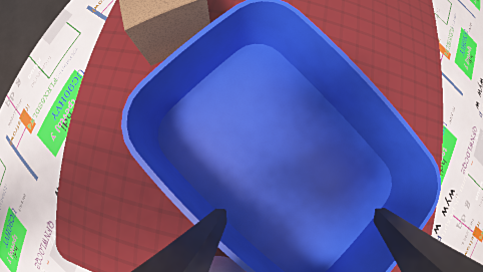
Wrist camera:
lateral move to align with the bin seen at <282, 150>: left: 0.011 meters
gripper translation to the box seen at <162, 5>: left: 0.096 meters; up: 0.131 meters; forward: 0.042 meters
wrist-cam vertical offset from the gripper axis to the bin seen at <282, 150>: up: 0.016 meters
